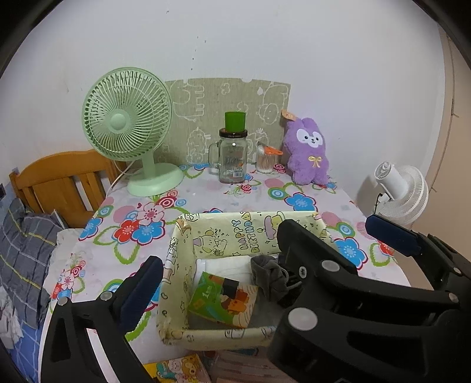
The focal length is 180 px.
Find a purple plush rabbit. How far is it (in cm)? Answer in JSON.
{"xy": [309, 150], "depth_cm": 47.7}
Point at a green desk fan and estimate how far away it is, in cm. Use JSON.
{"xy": [129, 130], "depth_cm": 29.3}
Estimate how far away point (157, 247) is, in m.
0.31
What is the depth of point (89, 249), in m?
0.28
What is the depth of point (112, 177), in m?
0.54
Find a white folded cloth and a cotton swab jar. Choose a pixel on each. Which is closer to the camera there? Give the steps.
White folded cloth: at (227, 264), depth ≈ 24.6 cm
Cotton swab jar: at (265, 159), depth ≈ 52.6 cm
Depths: 24.6 < 52.6
Closer to the camera: white folded cloth
